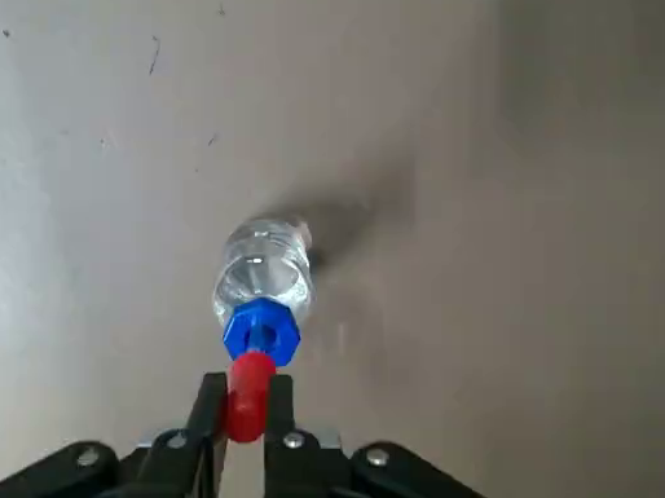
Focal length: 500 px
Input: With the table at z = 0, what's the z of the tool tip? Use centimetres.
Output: 17.8 centimetres
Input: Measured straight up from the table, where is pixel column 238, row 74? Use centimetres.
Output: 0.0 centimetres
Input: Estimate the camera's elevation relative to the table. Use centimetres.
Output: 30.8 centimetres
